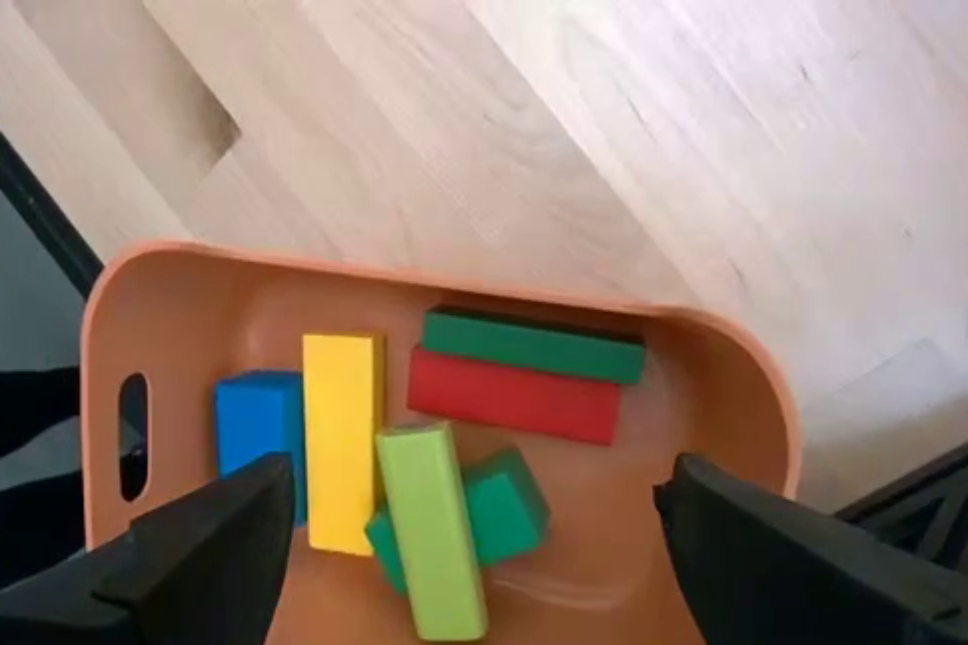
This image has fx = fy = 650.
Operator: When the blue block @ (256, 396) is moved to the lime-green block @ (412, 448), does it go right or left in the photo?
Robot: right
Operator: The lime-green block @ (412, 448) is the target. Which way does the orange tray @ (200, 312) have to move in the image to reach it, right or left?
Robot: right
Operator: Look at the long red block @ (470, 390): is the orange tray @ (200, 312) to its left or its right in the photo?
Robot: left
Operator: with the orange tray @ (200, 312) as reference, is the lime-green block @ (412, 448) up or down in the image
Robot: down
